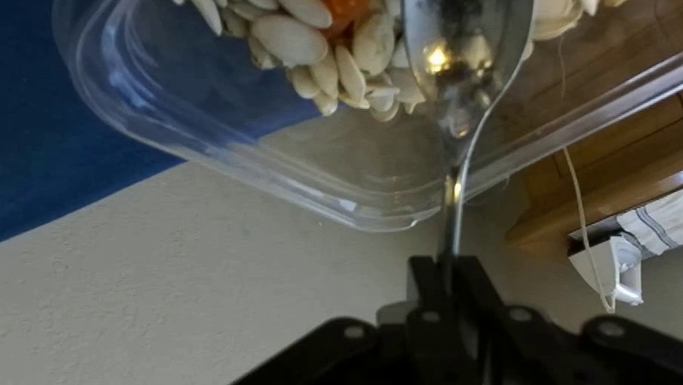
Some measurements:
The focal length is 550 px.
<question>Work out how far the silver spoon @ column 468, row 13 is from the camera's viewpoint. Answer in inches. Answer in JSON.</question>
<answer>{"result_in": 5.5}</answer>
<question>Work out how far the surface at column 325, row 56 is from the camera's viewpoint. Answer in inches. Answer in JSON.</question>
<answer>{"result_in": 6.7}</answer>
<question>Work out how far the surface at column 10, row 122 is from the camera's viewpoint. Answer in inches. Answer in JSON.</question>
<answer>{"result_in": 9.2}</answer>
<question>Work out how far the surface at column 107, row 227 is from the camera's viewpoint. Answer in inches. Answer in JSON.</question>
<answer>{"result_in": 24.7}</answer>
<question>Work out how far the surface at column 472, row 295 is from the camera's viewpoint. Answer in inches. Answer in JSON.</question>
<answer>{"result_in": 5.5}</answer>
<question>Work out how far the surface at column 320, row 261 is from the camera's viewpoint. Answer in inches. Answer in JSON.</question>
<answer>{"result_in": 36.0}</answer>
